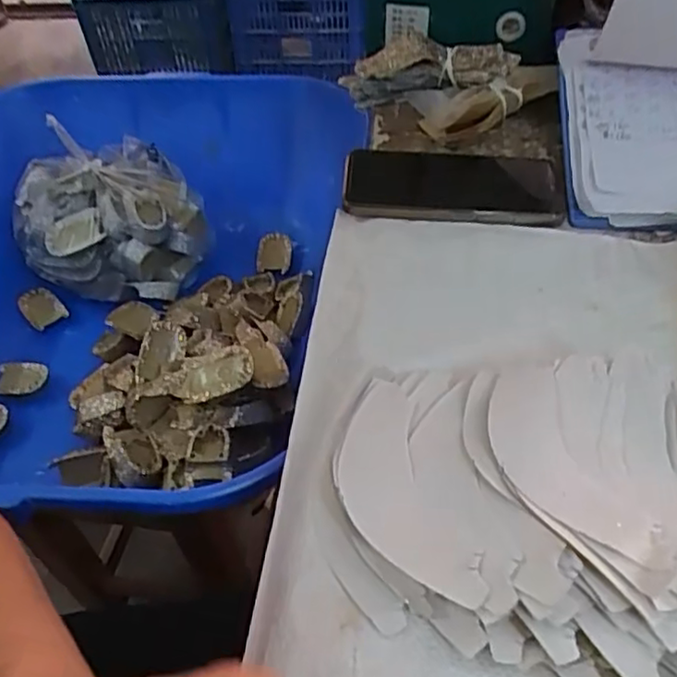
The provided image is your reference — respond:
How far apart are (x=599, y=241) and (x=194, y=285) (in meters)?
0.505

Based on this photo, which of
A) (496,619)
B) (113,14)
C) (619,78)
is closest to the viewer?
(496,619)

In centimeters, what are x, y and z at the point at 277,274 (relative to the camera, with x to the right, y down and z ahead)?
(-7.5, -7.8, 81.6)

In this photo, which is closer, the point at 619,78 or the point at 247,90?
the point at 619,78

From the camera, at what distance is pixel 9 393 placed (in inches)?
27.96

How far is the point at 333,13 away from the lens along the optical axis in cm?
176.3

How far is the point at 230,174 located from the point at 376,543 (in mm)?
713

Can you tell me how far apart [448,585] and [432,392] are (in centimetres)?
11.2

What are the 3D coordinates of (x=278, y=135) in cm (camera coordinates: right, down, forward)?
(-7.8, -26.3, 86.6)

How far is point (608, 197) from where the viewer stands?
48.3cm

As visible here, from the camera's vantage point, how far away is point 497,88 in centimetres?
57.3

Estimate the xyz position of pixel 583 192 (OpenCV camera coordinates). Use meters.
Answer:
(0.180, -0.107, 0.487)

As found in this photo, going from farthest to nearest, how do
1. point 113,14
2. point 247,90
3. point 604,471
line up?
point 113,14
point 247,90
point 604,471

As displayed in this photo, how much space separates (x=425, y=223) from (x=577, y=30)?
10.02 inches

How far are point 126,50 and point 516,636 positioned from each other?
1.931m

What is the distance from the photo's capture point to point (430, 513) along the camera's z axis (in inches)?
11.64

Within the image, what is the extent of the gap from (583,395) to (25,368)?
61.4cm

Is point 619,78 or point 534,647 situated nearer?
point 534,647

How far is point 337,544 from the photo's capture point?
318mm

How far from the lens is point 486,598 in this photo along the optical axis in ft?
0.874

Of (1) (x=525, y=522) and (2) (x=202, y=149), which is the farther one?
(2) (x=202, y=149)

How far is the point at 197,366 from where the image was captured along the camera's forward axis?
0.582 metres

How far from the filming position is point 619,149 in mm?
516
